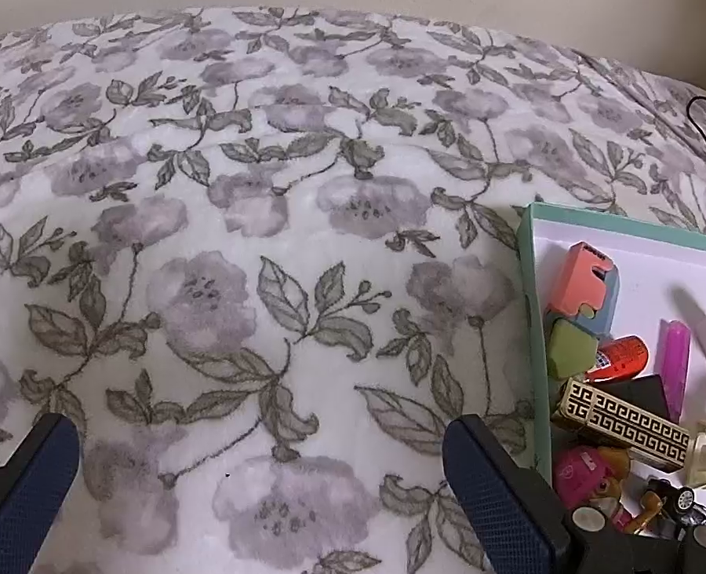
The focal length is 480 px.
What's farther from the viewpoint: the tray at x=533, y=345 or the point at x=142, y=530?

the tray at x=533, y=345

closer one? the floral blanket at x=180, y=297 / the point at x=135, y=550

the point at x=135, y=550

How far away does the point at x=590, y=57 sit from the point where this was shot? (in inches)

about 18.8 inches

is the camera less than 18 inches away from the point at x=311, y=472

yep

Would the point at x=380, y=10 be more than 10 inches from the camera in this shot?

yep

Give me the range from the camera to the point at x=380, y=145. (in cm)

about 35.1 centimeters

